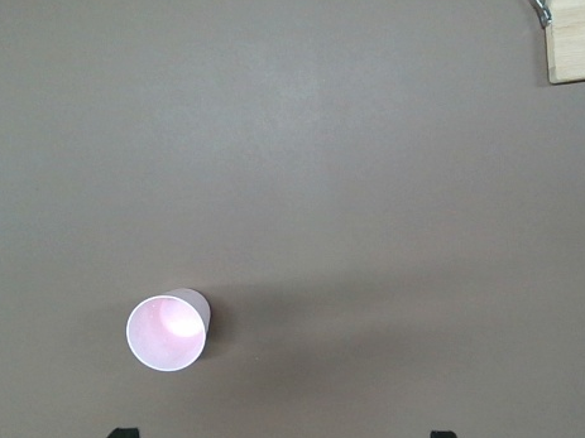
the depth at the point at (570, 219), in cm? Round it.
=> Somewhere near 54 cm.
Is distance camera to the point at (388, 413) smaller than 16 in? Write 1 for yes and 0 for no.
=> 0
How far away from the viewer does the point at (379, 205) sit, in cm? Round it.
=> Depth: 54 cm.
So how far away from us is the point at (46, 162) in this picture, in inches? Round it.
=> The point at (46, 162) sits about 21 in away.
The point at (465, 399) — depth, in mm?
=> Maybe 556 mm.
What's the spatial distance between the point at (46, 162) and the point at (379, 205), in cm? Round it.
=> roughly 36 cm
